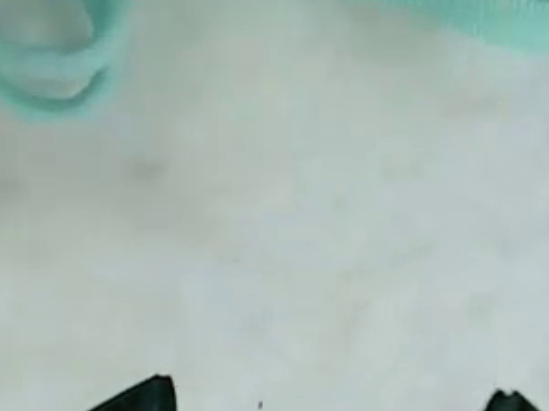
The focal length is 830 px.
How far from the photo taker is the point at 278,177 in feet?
0.591

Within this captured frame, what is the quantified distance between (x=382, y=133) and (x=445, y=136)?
1.3 centimetres

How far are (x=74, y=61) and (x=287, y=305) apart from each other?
7.0 centimetres

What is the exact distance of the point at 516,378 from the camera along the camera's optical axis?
0.651ft

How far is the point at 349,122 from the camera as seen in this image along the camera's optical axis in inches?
7.09

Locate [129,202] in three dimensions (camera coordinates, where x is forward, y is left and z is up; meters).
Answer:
(0.175, 0.031, 0.001)

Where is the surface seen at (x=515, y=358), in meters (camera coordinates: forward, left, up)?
(0.198, -0.056, -0.036)

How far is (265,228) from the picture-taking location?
0.597 feet

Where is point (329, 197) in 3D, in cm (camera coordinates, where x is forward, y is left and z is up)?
(18.3, -1.2, 0.2)

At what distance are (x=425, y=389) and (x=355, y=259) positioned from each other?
3.7cm

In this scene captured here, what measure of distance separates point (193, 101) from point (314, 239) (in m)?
0.040

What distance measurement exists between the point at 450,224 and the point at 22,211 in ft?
0.305

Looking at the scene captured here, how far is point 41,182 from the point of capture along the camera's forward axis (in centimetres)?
17.1

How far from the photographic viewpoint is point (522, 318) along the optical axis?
196mm

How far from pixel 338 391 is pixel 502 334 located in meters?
0.040

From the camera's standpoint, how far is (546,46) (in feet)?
0.580

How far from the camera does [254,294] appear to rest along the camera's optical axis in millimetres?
185

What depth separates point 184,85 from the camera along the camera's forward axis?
17.1 cm
